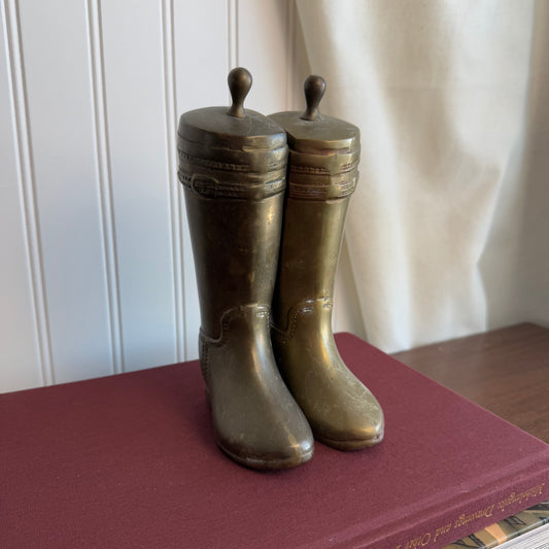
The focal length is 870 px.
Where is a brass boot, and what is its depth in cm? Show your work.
Pixel: (240, 276)
Opposite edges: (231, 72), (259, 468)
Span in the image = sqrt((259 - 231)**2 + (468 - 72)**2) = 397 px
Physical span ~ 20.0 cm
Distance = focal length * physical span / span in the image = 870 * 20.0 / 397 = 43.8 cm
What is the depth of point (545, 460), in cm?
46.0
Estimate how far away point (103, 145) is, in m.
0.540
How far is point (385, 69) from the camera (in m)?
0.595
